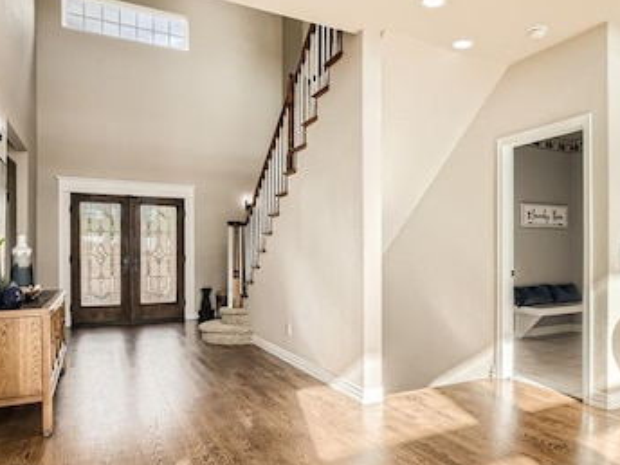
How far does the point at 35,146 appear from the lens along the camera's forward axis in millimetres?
8074

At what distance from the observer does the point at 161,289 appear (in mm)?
8806

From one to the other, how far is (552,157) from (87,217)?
709cm

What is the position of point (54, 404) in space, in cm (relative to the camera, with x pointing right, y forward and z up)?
(-179, 399, -125)

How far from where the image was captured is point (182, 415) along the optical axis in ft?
11.8

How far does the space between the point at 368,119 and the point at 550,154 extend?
469 cm

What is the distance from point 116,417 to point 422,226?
2.85 metres

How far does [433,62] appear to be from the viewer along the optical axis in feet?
13.7

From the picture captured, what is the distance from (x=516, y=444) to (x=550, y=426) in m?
0.43

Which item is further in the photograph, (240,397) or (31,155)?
(31,155)

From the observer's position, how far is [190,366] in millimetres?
5124

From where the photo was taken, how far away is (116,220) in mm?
8662

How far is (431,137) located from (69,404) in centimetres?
354

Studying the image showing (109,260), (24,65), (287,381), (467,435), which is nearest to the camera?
(467,435)

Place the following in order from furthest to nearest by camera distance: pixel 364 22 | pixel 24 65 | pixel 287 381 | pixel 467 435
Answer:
pixel 24 65 → pixel 287 381 → pixel 364 22 → pixel 467 435

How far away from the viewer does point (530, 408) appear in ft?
11.2

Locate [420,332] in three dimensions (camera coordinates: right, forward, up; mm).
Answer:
(1073, 4771, -959)

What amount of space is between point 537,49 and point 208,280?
6518 millimetres

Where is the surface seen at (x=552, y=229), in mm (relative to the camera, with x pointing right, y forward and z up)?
(3632, 7225, 46)

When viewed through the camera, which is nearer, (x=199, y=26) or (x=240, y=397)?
(x=240, y=397)

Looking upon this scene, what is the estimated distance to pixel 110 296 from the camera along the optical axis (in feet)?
28.1

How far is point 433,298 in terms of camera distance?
4.68m

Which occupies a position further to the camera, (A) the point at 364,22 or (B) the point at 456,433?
(A) the point at 364,22
